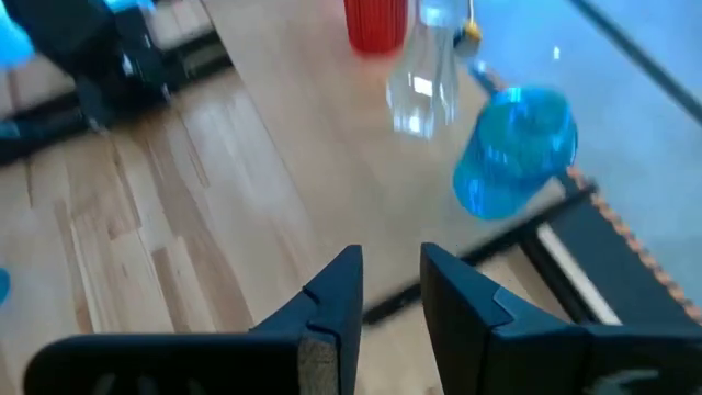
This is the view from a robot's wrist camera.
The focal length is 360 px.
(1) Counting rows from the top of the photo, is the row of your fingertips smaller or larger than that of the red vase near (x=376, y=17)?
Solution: larger
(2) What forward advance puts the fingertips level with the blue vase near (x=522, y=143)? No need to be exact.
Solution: about 11 cm
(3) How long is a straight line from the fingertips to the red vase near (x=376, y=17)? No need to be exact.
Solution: about 27 cm
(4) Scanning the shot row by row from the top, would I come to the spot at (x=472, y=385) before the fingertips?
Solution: no
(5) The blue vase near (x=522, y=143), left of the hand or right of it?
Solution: right
